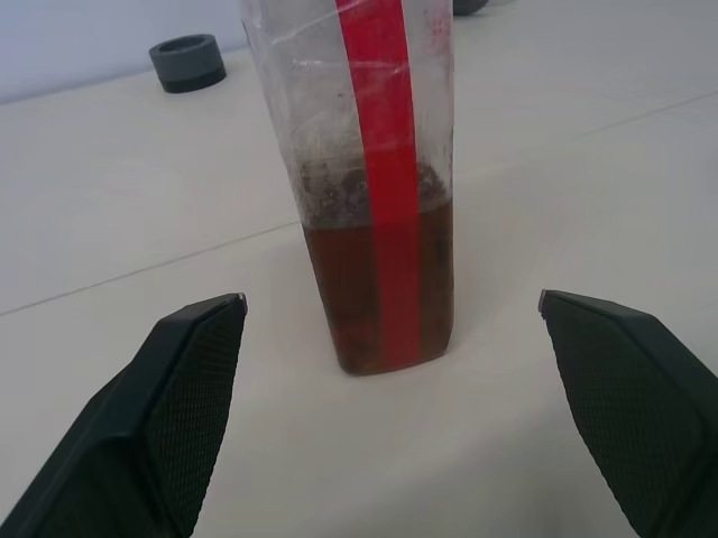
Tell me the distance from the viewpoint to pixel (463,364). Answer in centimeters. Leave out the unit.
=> 15.0
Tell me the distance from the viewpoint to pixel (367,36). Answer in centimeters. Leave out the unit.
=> 9.9
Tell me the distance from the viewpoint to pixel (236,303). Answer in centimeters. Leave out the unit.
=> 9.5
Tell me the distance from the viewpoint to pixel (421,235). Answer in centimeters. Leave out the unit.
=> 12.9
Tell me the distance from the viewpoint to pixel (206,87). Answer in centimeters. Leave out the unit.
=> 41.8
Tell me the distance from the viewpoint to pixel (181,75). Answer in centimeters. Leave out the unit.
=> 40.9
